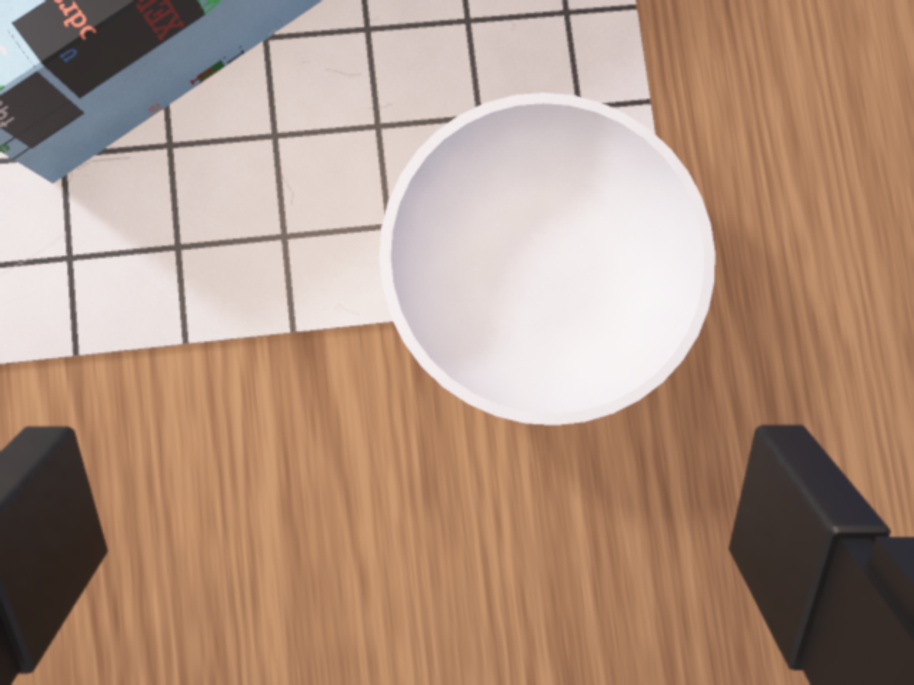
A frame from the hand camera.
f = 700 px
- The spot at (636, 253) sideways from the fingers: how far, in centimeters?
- right 6.2cm
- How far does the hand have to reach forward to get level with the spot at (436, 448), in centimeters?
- 8.8cm
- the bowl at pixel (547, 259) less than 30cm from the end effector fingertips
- yes
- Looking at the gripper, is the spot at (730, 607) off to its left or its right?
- right
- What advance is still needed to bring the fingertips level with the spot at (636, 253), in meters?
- 0.114m
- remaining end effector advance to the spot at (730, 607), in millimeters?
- 66mm
